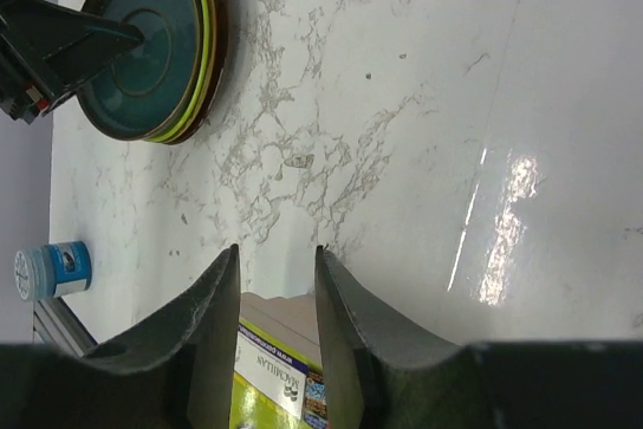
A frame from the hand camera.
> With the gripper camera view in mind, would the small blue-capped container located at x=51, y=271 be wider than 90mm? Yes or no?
No
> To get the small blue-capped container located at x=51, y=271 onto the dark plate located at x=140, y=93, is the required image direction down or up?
Up
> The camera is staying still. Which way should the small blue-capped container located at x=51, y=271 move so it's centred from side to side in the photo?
Right
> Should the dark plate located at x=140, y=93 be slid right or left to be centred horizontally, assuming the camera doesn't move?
Right
